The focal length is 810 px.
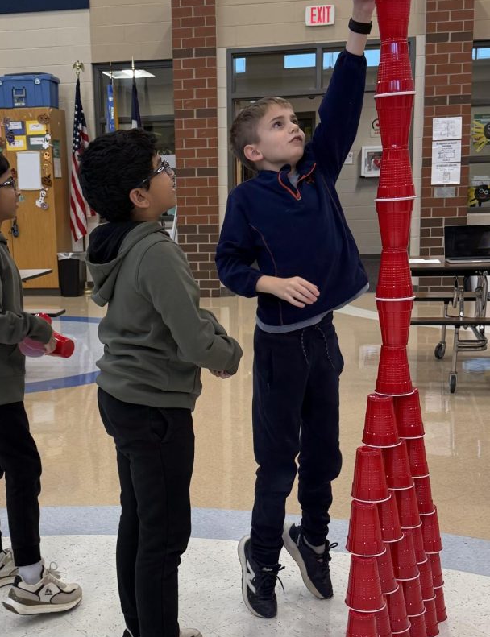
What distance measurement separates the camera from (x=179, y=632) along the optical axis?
6.33 feet

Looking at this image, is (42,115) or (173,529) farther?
(42,115)

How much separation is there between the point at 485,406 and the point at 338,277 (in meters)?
2.82

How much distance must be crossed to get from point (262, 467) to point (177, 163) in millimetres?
7592

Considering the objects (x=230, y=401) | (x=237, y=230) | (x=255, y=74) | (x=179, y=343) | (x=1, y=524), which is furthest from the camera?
(x=255, y=74)

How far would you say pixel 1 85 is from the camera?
30.1 feet

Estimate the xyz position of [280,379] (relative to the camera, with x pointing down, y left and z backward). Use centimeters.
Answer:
(16, -9, -209)

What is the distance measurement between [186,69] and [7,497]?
7.67m

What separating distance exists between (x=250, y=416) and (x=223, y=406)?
0.87 ft

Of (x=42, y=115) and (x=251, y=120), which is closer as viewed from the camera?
(x=251, y=120)

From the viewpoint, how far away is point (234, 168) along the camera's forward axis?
9.42 m

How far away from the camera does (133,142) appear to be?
1.76m

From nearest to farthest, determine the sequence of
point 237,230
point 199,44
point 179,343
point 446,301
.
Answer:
point 179,343 → point 237,230 → point 446,301 → point 199,44

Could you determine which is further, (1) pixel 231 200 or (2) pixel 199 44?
(2) pixel 199 44

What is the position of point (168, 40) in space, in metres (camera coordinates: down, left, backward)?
(-3.20, 0.88, -9.38)

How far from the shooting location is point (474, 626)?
7.10 ft

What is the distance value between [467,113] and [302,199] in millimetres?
7190

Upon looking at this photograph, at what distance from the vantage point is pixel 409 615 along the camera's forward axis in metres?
1.99

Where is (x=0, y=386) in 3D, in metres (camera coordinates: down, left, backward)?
(0.18, 0.66, -2.16)

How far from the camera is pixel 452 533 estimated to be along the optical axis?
281cm

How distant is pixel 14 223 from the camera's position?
929cm

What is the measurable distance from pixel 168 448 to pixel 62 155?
833cm

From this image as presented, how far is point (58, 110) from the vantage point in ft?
30.9
